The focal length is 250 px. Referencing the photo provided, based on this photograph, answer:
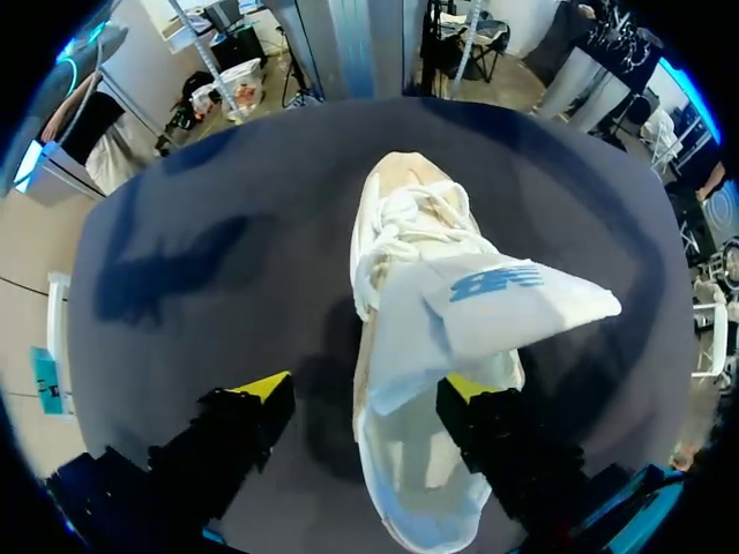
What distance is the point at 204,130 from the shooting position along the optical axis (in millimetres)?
1396

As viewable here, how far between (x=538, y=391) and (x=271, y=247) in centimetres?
30.3

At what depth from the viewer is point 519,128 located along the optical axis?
0.244 meters

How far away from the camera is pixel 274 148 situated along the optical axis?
0.261 m

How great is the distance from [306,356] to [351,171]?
0.627 feet

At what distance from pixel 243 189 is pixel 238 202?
0.018 meters

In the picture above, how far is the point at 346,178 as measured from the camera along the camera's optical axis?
0.787ft

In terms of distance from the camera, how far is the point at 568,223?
210mm

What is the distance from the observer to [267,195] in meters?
0.245

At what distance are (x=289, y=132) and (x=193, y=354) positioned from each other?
0.978 ft

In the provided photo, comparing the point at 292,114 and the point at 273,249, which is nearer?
the point at 273,249

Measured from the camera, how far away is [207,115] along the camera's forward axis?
4.738 ft

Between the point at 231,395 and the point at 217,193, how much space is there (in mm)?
279

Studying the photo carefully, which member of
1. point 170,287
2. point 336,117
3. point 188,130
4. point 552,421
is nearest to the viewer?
point 552,421

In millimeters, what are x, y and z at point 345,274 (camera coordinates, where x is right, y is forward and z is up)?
(-19, 218, 8)

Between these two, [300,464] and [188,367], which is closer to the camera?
[300,464]

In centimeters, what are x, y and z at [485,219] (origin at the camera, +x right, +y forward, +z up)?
(11.8, 21.8, 6.3)

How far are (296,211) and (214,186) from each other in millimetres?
142

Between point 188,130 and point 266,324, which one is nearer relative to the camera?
point 266,324

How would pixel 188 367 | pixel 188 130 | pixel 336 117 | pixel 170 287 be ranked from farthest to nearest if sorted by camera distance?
pixel 188 130 > pixel 336 117 > pixel 170 287 > pixel 188 367

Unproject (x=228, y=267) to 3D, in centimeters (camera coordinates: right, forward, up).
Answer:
(-14.9, 23.1, 1.7)

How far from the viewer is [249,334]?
0.702 feet

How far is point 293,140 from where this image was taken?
0.261 meters
